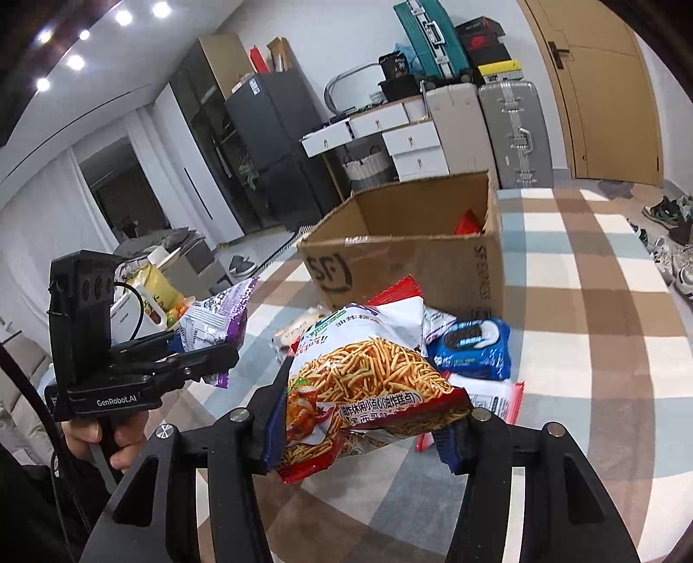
### Judging from the image, how far is point (528, 417) from point (140, 198) in millimetres? Digits only.
4458

### Is point (153, 442) nearer the camera than point (481, 309), or is it the reverse?
point (153, 442)

### Depth check: is point (390, 90) in front of point (140, 198) from the camera's point of view?
yep

### how far is point (431, 421) from point (269, 138) in real life
I need it in millimetres. Digits only.
2591

